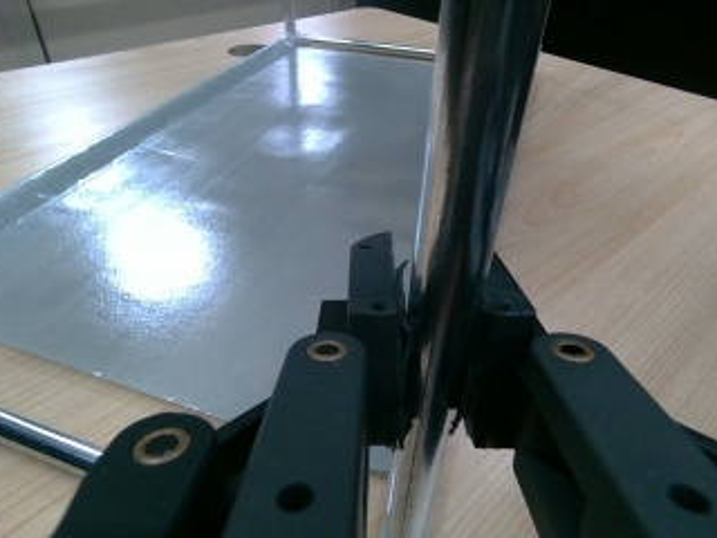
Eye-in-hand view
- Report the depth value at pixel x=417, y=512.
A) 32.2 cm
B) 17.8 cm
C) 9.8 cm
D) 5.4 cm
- C
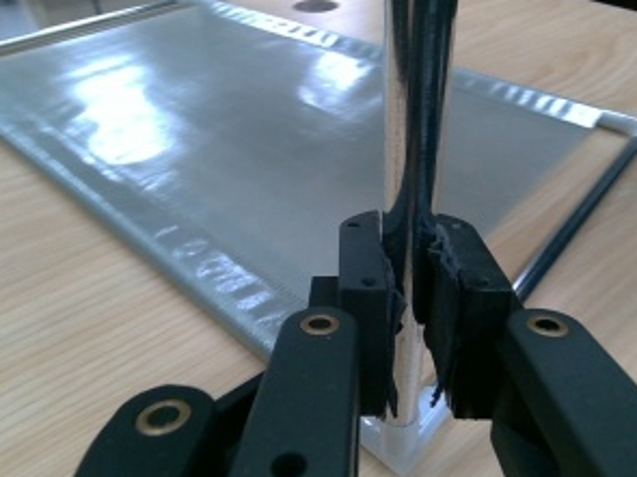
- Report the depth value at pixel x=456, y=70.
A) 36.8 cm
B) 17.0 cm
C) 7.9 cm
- A
